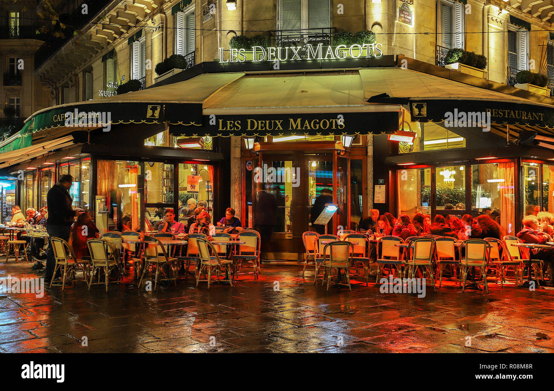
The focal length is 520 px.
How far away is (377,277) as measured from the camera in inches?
385

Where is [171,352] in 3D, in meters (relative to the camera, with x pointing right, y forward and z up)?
(-1.01, 5.03, -1.52)

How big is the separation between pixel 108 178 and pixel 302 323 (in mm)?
8431

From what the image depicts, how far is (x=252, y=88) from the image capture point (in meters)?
11.3

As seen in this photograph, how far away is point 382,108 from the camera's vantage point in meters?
8.84

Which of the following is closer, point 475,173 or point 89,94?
point 475,173

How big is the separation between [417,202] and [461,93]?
4545 mm

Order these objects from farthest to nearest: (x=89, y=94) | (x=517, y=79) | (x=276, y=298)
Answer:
(x=89, y=94)
(x=517, y=79)
(x=276, y=298)

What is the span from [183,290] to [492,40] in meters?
11.2

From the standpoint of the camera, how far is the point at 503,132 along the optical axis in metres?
11.5

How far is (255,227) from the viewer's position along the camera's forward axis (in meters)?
12.7

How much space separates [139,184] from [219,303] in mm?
6802

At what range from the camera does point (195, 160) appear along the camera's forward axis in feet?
46.5

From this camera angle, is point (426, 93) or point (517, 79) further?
point (517, 79)

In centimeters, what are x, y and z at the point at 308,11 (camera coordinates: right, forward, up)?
(79, 1320, 466)

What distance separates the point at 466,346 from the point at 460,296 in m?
3.37

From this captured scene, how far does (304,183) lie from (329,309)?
553 cm

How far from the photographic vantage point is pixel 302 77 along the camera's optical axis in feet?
39.5

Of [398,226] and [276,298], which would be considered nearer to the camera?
[276,298]

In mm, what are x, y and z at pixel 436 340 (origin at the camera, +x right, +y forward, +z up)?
(1709, 5578, -1554)

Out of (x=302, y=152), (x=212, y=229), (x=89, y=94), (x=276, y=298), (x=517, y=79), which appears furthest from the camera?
(x=89, y=94)

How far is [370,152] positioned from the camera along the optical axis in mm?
13062

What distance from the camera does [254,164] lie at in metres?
13.2
